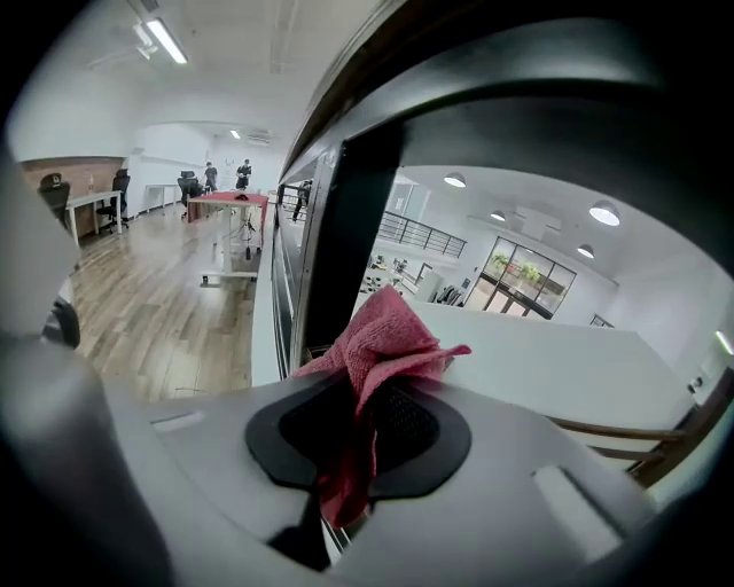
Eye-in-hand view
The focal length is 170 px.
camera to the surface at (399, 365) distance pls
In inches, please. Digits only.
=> 3.4
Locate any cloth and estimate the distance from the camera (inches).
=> (376, 344), 3.8 in
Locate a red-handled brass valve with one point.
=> Not in this picture.
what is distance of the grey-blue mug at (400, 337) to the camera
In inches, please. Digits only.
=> No grey-blue mug visible.
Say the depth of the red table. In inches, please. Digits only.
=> 38.1
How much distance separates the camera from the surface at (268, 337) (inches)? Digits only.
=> 33.9
